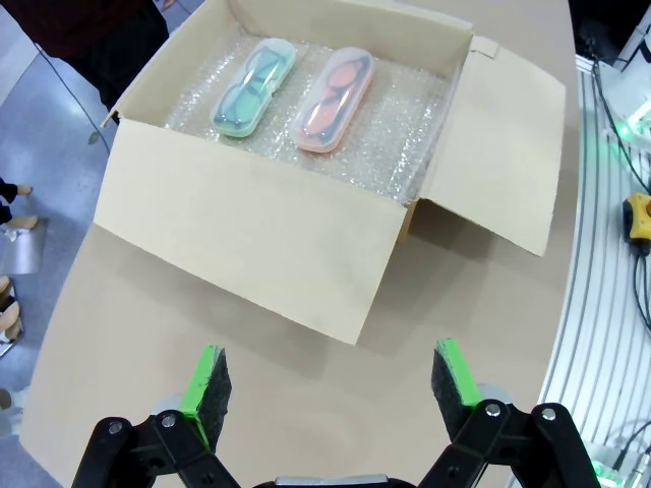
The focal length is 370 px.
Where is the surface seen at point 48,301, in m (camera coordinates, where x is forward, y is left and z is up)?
(1.460, 1.377, -0.257)

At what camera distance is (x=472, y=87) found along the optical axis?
33.0 cm

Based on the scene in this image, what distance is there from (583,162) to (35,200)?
2452 mm

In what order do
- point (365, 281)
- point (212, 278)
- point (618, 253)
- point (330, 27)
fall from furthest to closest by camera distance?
1. point (618, 253)
2. point (330, 27)
3. point (212, 278)
4. point (365, 281)

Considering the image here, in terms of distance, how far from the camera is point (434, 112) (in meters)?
0.42

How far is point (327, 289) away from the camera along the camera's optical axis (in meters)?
0.32

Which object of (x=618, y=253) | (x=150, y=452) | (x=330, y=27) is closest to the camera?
(x=150, y=452)

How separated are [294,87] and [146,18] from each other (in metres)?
0.69

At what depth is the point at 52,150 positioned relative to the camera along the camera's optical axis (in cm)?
177.3

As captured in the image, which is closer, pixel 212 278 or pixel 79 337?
pixel 212 278

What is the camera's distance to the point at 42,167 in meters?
1.75

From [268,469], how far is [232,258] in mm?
218

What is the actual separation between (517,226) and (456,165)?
0.08m

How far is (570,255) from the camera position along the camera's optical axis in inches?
14.45

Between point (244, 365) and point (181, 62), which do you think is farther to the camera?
point (181, 62)

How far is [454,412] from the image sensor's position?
0.354 feet

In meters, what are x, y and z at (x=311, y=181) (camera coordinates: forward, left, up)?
(0.318, 0.011, 0.060)

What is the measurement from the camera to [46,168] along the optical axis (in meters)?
1.74

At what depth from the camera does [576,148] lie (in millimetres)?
409

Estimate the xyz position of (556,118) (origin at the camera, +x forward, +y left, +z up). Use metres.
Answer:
(0.331, -0.255, 0.144)

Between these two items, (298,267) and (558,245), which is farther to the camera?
(558,245)

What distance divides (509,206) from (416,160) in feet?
0.47

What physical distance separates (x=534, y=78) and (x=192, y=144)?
1.260ft
